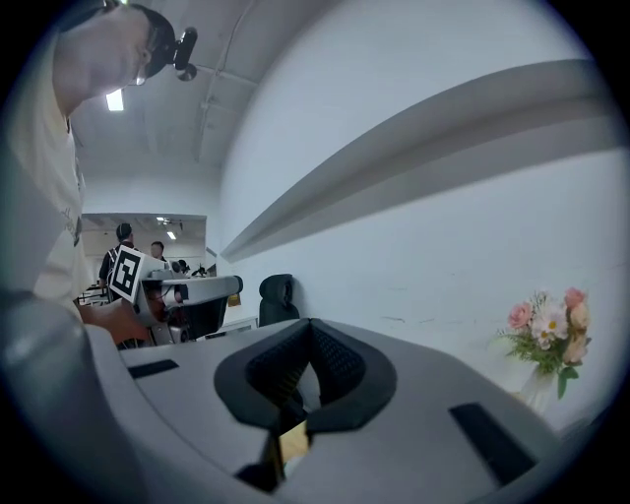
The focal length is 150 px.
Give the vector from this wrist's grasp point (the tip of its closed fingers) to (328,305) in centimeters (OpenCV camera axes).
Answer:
(7.0, 20.1, 53.4)

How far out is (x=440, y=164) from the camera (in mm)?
304

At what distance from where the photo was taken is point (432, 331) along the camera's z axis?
1.090 feet

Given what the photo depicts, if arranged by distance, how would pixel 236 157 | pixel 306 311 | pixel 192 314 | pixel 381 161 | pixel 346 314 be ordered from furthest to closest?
pixel 236 157, pixel 306 311, pixel 346 314, pixel 381 161, pixel 192 314

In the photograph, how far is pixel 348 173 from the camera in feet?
1.591

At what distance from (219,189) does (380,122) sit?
288.1cm

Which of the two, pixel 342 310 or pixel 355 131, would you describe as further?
pixel 342 310

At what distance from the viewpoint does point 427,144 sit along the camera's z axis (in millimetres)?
314

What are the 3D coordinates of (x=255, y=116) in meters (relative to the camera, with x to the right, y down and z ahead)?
(-0.496, -1.120, 0.968)

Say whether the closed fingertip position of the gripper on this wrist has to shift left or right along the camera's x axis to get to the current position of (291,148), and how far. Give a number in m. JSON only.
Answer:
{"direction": "left", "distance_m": 0.083}

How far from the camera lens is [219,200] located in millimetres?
2309

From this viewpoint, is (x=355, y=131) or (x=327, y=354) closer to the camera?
(x=327, y=354)

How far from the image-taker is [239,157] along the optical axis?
1.236 meters

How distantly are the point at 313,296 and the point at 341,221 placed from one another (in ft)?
1.261

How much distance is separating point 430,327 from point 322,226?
541 millimetres

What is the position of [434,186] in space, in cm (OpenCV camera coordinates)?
(32.9, -17.1, 32.6)

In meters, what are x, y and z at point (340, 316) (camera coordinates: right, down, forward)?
(0.109, 0.285, 0.592)

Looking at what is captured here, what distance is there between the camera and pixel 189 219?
210.1cm

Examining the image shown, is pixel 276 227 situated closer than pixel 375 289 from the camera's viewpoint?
No

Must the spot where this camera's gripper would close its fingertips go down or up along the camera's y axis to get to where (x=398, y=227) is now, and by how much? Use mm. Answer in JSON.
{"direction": "up", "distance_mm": 116}

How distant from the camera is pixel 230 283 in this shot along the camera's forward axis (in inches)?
7.08

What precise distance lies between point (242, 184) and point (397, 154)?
3.598ft

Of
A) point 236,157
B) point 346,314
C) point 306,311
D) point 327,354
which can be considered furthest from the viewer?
point 236,157

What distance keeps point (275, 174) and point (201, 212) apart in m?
2.248

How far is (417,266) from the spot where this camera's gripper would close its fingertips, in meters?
0.404

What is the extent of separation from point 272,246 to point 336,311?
0.634 metres

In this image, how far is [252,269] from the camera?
1.355 meters
